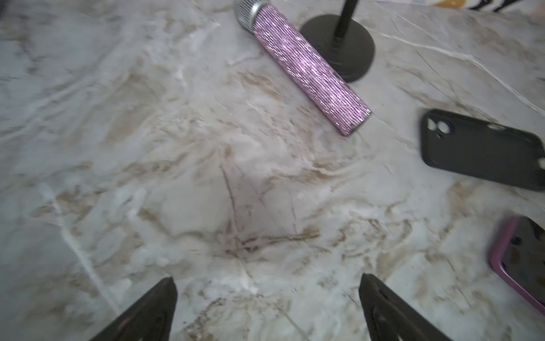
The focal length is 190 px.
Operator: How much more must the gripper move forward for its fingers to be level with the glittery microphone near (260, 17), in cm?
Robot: 24.1 cm.
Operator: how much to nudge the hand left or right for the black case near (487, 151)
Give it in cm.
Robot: 27.5 cm right.
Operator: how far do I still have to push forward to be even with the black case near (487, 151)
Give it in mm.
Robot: 164 mm.
